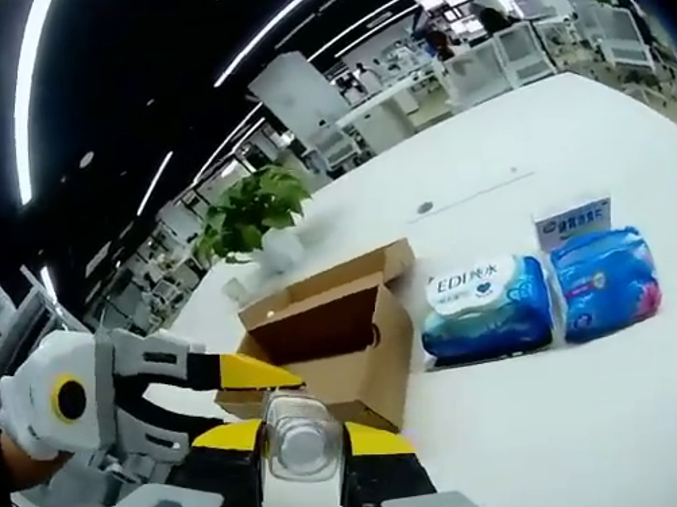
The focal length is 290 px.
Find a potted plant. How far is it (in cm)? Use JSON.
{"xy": [248, 224], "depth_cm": 73.8}
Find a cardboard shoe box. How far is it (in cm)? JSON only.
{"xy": [337, 329], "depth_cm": 42.4}
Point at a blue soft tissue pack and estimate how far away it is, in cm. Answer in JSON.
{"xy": [491, 308], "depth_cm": 22.9}
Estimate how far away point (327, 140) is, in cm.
310.5
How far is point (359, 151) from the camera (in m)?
3.025
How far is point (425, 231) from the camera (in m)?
0.497
